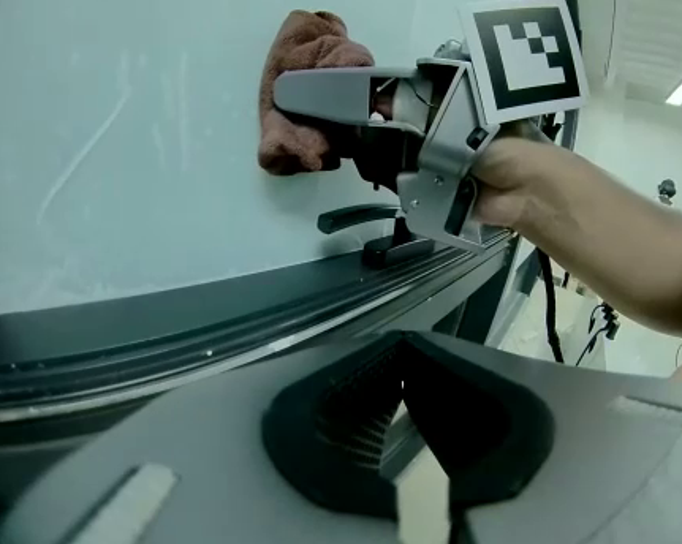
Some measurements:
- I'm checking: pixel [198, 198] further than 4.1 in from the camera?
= yes
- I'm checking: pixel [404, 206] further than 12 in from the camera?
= no
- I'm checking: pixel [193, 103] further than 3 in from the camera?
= yes
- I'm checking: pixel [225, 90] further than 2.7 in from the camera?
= yes
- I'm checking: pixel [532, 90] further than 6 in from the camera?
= no
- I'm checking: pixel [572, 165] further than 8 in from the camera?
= no
